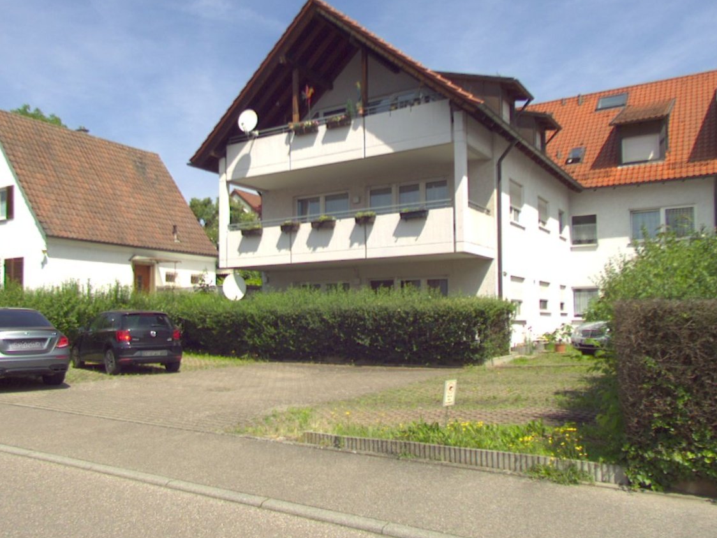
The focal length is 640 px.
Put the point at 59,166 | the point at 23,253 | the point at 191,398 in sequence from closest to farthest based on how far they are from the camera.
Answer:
the point at 191,398, the point at 23,253, the point at 59,166

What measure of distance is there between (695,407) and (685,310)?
0.66m

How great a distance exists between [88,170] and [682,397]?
26.0 m

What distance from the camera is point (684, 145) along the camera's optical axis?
25903mm

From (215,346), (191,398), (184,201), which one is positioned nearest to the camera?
(191,398)

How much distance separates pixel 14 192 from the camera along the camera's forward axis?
74.0 feet

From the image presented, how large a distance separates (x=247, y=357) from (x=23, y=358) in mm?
8990

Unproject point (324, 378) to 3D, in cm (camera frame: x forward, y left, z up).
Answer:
(1382, 76, -231)

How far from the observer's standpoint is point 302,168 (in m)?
18.6

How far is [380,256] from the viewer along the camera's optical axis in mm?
17184

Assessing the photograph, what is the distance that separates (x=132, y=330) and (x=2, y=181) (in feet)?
44.5

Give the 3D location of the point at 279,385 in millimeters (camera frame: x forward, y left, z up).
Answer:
(12711, 1611, -2291)

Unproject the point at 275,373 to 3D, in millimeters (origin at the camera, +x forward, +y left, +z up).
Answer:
(14957, 1971, -2406)

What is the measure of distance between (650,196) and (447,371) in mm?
14296

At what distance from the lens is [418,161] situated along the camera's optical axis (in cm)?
1834

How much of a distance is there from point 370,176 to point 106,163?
46.6 feet

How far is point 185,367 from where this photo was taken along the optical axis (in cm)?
1595

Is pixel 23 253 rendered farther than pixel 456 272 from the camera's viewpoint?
Yes

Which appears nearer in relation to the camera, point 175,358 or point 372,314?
point 175,358

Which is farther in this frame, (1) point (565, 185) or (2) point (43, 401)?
(1) point (565, 185)

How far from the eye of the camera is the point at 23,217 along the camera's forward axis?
22.2m

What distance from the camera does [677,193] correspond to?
81.4 feet

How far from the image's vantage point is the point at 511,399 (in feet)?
31.6
